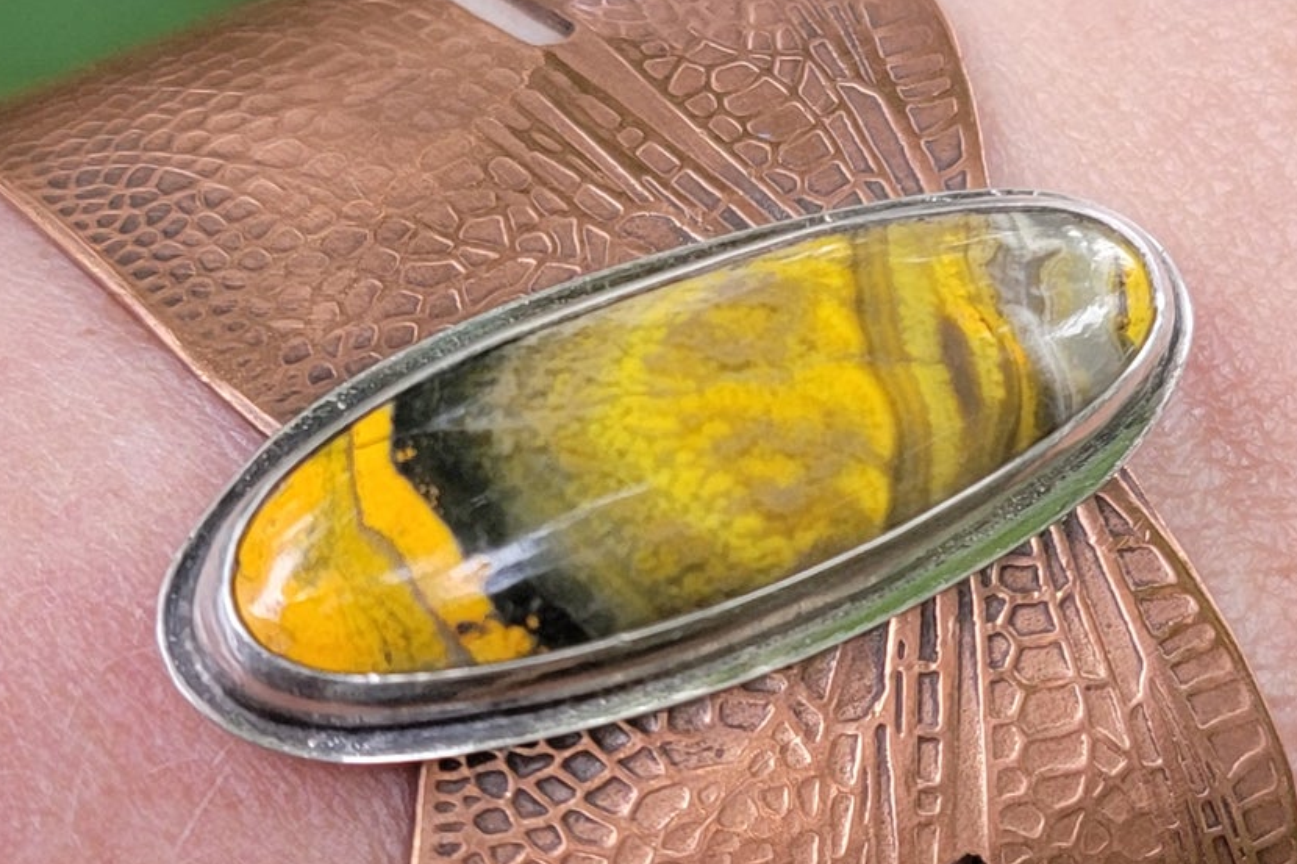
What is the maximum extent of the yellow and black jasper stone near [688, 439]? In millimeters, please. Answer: The physical length of the yellow and black jasper stone near [688, 439] comes to roughly 41 millimeters.
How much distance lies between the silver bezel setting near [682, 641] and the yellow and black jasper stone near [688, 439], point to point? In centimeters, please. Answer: A straight line from the silver bezel setting near [682, 641] to the yellow and black jasper stone near [688, 439] would be 0.9 centimeters long.
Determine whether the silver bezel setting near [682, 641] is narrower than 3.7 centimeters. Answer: yes
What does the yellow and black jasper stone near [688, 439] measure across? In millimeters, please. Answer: The estimated width of the yellow and black jasper stone near [688, 439] is 14 millimeters.
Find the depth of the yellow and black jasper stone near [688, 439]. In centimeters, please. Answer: From where the picture was taken, the yellow and black jasper stone near [688, 439] is about 16.1 centimeters away.
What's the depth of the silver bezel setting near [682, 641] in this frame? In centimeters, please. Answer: The z-distance from the camera to the silver bezel setting near [682, 641] is 16.1 centimeters.
